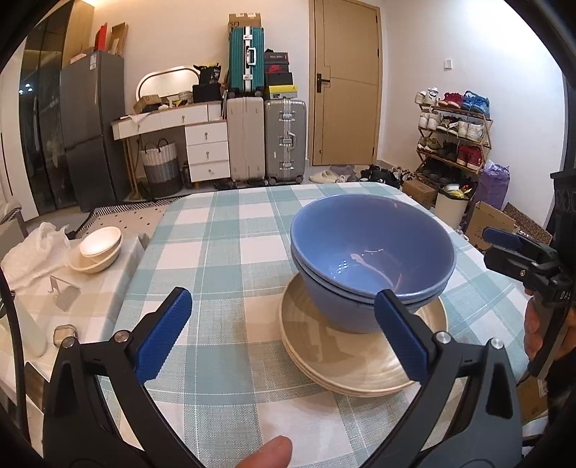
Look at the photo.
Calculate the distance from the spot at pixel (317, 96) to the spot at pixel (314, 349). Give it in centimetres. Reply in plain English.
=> The segment joining the spot at pixel (317, 96) and the spot at pixel (314, 349) has a length of 312.6cm.
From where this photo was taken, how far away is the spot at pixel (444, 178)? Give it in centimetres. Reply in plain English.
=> In this image, the depth of the spot at pixel (444, 178) is roughly 179.0cm.
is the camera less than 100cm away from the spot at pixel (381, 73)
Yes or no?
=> no
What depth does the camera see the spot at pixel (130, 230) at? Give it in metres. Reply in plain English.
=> The spot at pixel (130, 230) appears at a camera distance of 1.604m.
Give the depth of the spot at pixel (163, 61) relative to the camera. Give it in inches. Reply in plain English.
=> The z-distance from the camera to the spot at pixel (163, 61) is 69.2in.
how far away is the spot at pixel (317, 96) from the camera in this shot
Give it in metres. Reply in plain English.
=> In this image, the depth of the spot at pixel (317, 96) is roughly 2.651m.
